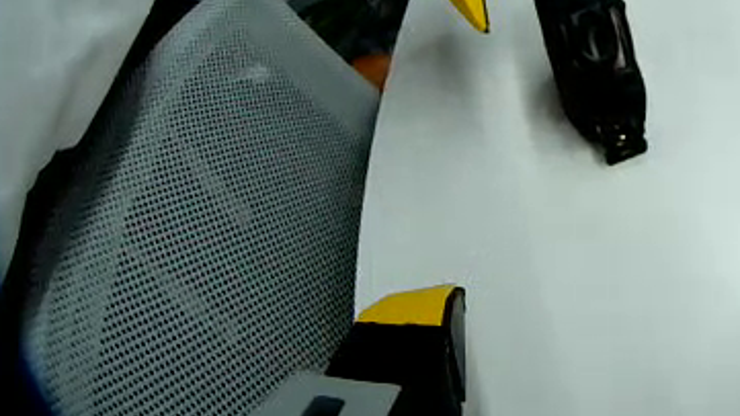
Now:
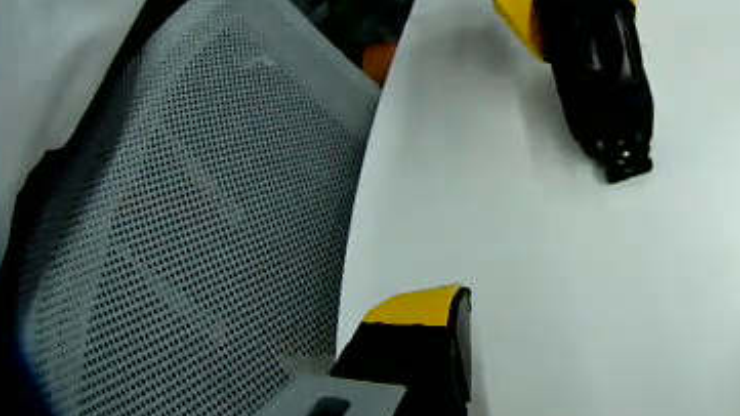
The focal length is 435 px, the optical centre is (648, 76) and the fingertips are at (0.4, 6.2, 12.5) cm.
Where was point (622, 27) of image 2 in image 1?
[616, 21]
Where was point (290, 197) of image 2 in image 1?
[298, 200]
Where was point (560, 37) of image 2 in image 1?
[558, 32]
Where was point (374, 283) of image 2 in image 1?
[381, 286]
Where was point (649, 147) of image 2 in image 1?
[644, 131]
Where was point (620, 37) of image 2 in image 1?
[614, 30]
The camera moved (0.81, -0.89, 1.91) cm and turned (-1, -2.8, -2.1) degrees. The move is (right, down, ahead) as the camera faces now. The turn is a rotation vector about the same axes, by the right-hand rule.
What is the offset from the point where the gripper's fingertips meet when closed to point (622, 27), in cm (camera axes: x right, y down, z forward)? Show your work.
In image 1: (616, 21)
Lens distortion: small
Without the rotation = (616, 21) rotated by (1, 2.8, 2.1) degrees = (639, 13)
Shift in x = 639 - 622 = 17 px
Pixels from centre = 639 - 648 = -9 px
Depth = (focal length * move right - pixels from centre * move ahead) / shift = (435 * 0.81 - (-9) * 1.91) / 17 = (352.35 - (-17.19)) / 17 = 369.54 / 17 = 21.7 cm
Right of the camera = (x - centre x) * depth / focal length = (622 - 648) * 21.7 / 435 = -1.3 cm
Down from the camera = (y - centre y) * depth / focal length = (27 - 76) * 21.7 / 435 = -2.4 cm
From the fingertips = (right, down, depth) - fingertips = (-1.3, -2.4, 21.7) - (0.4, 6.2, 12.5) = (-1.7, -8.6, 9.2) cm
Between the fingers? no
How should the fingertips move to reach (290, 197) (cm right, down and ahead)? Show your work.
In image 1: (298, 200)
Lens distortion: too large to triangulate
Estimated depth: about 19.2 cm
Right of the camera: about -22.1 cm
Down from the camera: about 7.5 cm
From the fingertips = (right, down, depth) - fingertips = (-22.1, 7.5, 19.2) - (0.4, 6.2, 12.5) = (-22.5, 1.3, 6.7) cm
Between the fingers? no
